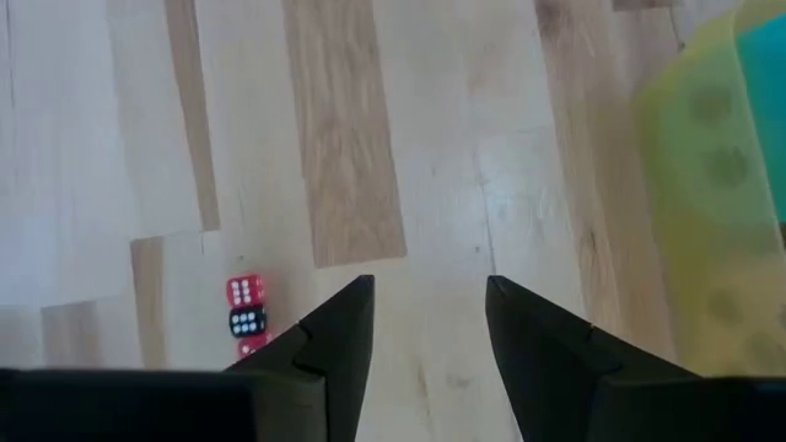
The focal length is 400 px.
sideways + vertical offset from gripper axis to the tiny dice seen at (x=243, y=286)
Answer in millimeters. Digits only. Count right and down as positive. [-81, 36]
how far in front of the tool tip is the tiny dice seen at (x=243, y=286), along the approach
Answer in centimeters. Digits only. 6.7
